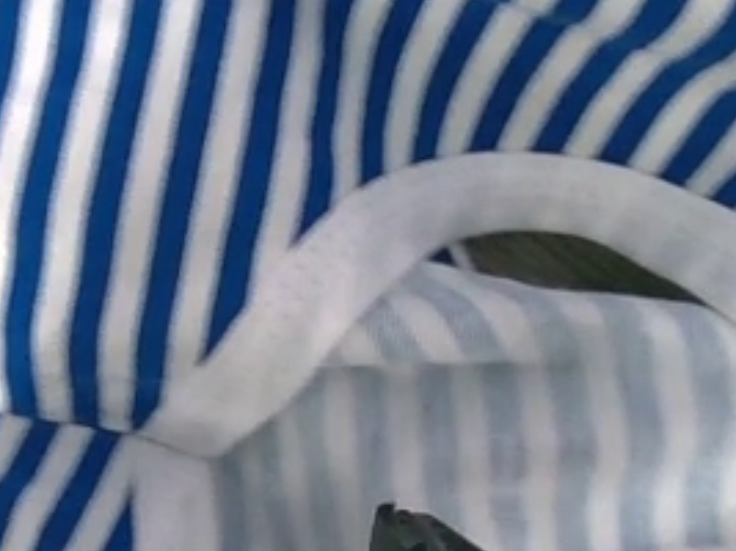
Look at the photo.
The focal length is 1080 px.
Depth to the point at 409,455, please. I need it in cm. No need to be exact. ~16 cm
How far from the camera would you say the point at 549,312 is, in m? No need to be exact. ~0.16 m
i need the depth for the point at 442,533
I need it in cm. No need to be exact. ~13 cm
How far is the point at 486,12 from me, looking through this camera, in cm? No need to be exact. ~15 cm
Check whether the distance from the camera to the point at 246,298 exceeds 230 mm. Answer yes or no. No
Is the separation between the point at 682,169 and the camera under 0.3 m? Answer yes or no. Yes
